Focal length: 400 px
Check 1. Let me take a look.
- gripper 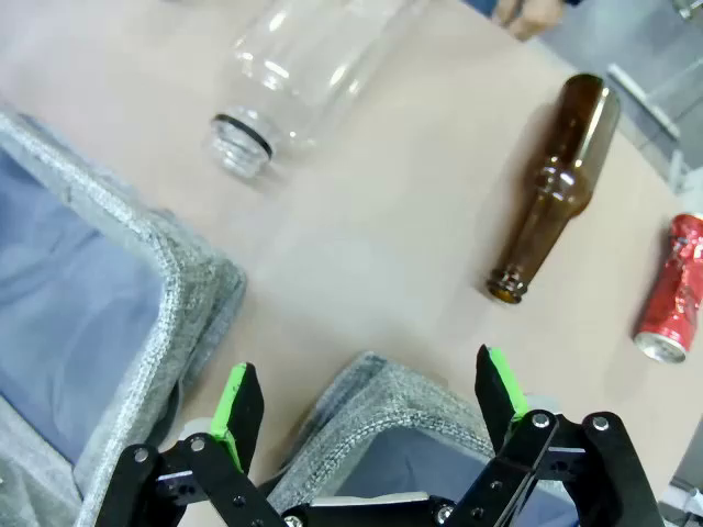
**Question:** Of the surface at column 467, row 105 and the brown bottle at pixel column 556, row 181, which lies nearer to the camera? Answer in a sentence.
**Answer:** For the surface at column 467, row 105 versus the brown bottle at pixel column 556, row 181, closer to the camera is the brown bottle at pixel column 556, row 181.

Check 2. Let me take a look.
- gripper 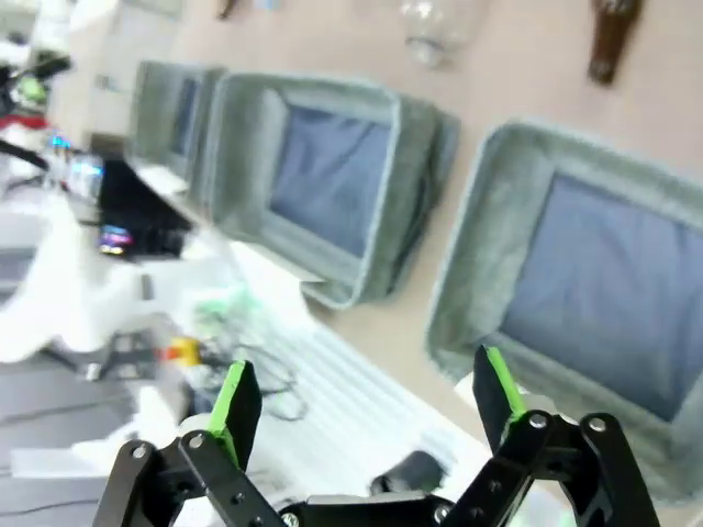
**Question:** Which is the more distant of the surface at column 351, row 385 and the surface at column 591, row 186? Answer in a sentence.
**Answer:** Comparing the surface at column 351, row 385 with the surface at column 591, row 186, the object at greater depth is the surface at column 351, row 385.

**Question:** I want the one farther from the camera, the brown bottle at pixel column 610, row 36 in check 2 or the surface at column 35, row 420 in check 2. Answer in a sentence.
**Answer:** Comparing how far the brown bottle at pixel column 610, row 36 in check 2 and the surface at column 35, row 420 in check 2 are from the camera, the farther is the surface at column 35, row 420 in check 2.

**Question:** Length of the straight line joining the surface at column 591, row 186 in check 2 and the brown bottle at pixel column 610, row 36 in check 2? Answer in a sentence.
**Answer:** The estimated distance from the brown bottle at pixel column 610, row 36 in check 2 to the surface at column 591, row 186 in check 2 is 14.4 cm.

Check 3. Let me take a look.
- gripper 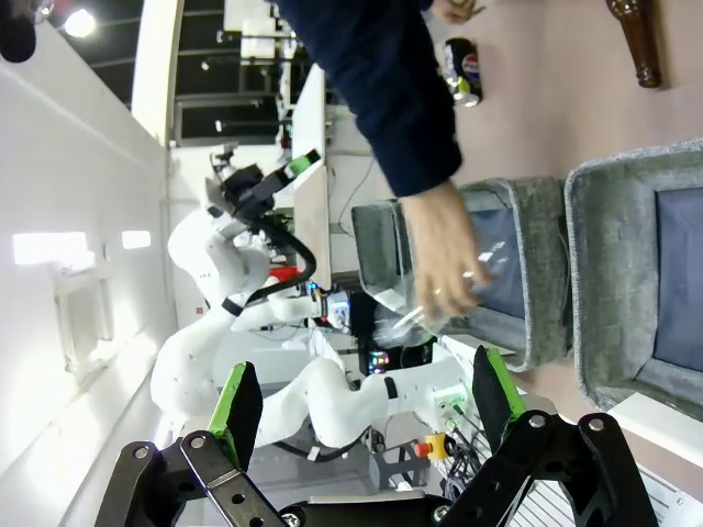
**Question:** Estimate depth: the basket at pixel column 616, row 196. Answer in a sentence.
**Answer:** The basket at pixel column 616, row 196 has a depth from the camera of 31.2 cm.

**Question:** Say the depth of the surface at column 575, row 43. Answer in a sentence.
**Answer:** Looking through the camera, the surface at column 575, row 43 is about 36.7 cm away.

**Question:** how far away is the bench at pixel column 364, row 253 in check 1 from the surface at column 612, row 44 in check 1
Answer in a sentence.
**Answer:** Going straight from the surface at column 612, row 44 in check 1 to the bench at pixel column 364, row 253 in check 1 covers 141.9 cm.

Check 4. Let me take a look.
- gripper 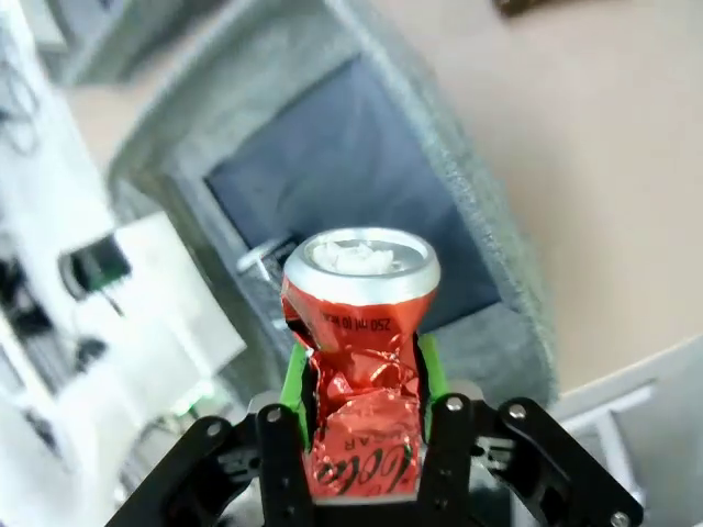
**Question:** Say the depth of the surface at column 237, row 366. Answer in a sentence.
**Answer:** By my estimate, the surface at column 237, row 366 is 30.3 cm from the camera.

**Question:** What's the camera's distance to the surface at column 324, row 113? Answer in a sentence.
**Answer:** The range from the camera to the surface at column 324, row 113 is 27.1 cm.

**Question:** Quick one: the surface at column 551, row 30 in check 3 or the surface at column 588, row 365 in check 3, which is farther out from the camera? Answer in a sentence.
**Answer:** Of the two, the surface at column 588, row 365 in check 3 and the surface at column 551, row 30 in check 3, the farther is the surface at column 551, row 30 in check 3.

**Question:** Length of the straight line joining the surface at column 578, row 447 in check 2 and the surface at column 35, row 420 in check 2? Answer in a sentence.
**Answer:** Going straight from the surface at column 578, row 447 in check 2 to the surface at column 35, row 420 in check 2 covers 384.9 cm.

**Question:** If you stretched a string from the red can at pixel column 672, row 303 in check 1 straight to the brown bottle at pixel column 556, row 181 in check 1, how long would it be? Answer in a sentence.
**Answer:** The red can at pixel column 672, row 303 in check 1 and the brown bottle at pixel column 556, row 181 in check 1 sit about 15.2 cm from each other.

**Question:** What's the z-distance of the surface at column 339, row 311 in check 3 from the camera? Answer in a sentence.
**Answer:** The surface at column 339, row 311 in check 3 appears at a camera distance of 202.5 cm.

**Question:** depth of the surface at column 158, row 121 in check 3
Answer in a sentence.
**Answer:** From the lens, the surface at column 158, row 121 in check 3 is about 466.3 cm away.

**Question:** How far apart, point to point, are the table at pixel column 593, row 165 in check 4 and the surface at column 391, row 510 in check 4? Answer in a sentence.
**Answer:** The 3D distance between the table at pixel column 593, row 165 in check 4 and the surface at column 391, row 510 in check 4 comes to 26.7 cm.

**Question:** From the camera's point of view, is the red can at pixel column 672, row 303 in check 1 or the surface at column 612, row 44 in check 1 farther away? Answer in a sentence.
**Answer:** Of the surface at column 612, row 44 in check 1 and the red can at pixel column 672, row 303 in check 1, the camera is farther from the surface at column 612, row 44 in check 1.

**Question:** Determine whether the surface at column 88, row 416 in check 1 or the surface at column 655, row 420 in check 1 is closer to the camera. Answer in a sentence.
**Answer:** The nearer to the camera, of the surface at column 88, row 416 in check 1 and the surface at column 655, row 420 in check 1, is the surface at column 88, row 416 in check 1.

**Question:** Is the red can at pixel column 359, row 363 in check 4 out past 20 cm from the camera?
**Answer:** No

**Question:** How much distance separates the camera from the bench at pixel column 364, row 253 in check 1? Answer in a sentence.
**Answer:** Relative to the camera, the bench at pixel column 364, row 253 in check 1 sits at a depth of 25.5 cm.

